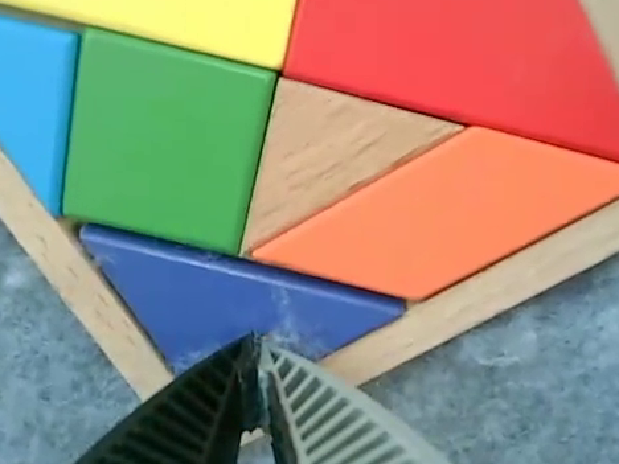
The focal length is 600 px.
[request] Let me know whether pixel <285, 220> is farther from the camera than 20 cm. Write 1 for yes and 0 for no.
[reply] 0
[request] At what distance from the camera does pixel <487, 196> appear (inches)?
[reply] Around 4.5 in.
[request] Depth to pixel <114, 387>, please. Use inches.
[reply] Around 5.3 in.
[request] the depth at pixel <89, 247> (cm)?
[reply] Around 11.8 cm.
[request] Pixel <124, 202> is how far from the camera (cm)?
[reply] Around 11.4 cm.
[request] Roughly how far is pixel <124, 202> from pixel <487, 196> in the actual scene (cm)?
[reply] Around 6.9 cm.
